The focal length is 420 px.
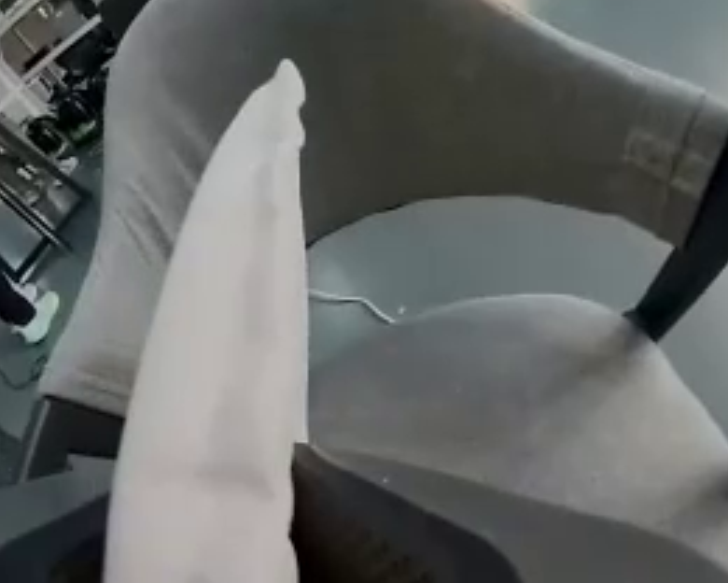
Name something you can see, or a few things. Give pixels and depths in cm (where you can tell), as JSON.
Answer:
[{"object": "cushion", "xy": [222, 399]}, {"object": "curved backrest", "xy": [385, 91], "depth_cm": 30.6}, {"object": "seat", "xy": [555, 410], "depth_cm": 32.2}]

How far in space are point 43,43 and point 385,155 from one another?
3.651m

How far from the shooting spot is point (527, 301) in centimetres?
38.7

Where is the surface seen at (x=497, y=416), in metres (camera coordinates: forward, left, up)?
(0.336, -0.106, -0.098)

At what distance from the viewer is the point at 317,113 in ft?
1.064

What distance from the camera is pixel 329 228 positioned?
0.400m

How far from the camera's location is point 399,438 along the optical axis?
353 mm

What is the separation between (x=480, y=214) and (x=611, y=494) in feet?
2.641

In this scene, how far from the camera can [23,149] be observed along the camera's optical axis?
177.0 centimetres

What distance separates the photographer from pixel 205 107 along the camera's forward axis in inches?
12.20

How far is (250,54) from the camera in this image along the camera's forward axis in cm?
29.3

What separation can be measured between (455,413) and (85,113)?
3.297 meters

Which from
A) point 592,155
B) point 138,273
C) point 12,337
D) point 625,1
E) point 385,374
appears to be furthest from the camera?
point 12,337

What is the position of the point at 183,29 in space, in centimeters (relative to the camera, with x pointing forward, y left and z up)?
(27.5, 13.6, 20.8)

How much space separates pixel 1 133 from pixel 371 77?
2.426m

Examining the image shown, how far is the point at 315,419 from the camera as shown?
1.265 ft

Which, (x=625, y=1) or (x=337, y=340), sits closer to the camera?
(x=337, y=340)

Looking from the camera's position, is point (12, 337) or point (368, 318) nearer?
point (368, 318)
